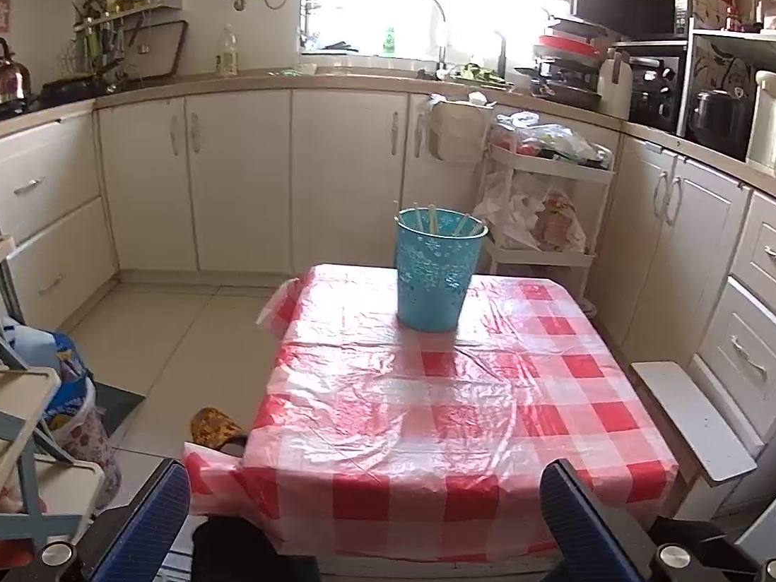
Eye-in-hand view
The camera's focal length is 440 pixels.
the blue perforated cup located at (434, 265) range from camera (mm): 586
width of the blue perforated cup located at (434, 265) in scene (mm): 111
